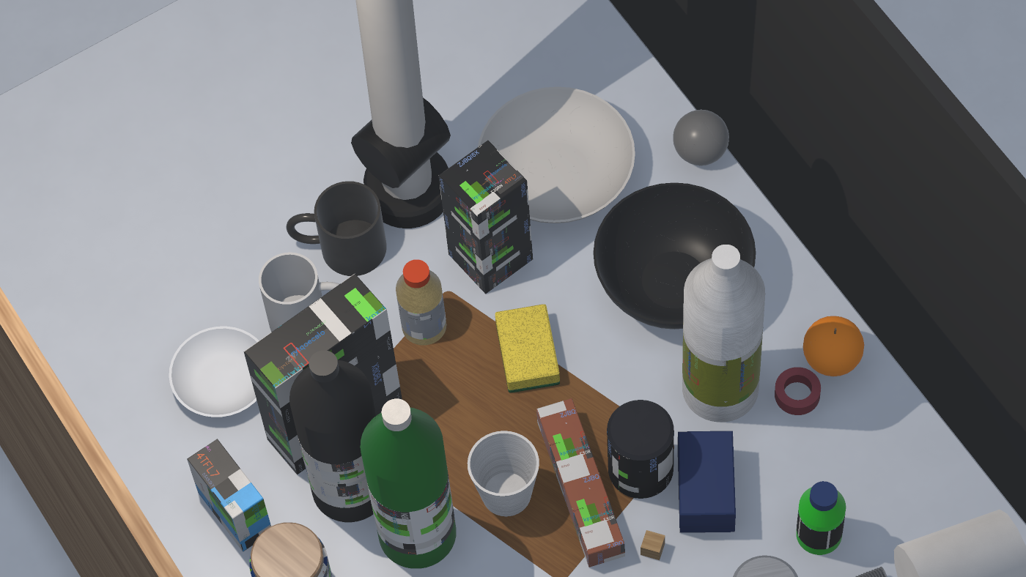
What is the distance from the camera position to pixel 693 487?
3.287 meters

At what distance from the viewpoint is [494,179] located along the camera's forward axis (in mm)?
3331

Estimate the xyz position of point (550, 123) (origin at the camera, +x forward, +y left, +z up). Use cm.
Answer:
(356.9, -4.5, 19.9)

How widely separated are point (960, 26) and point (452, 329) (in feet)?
4.377

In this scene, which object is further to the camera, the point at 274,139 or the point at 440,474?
the point at 274,139

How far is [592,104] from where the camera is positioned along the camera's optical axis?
3553 mm

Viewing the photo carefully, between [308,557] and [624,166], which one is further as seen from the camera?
[624,166]

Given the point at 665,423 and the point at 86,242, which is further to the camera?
the point at 86,242

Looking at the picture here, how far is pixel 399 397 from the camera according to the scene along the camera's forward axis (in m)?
3.404

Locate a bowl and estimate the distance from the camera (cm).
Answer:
(664, 247), 348.6 cm

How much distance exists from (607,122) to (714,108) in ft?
1.707

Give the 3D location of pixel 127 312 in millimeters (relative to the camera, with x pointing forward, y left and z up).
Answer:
(3482, 453, -28)

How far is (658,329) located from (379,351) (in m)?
0.357

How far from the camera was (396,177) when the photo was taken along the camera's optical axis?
3405mm

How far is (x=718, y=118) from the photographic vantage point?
350.7cm

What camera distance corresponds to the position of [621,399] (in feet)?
11.155

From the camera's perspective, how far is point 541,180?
3.539 m

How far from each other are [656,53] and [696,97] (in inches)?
4.00
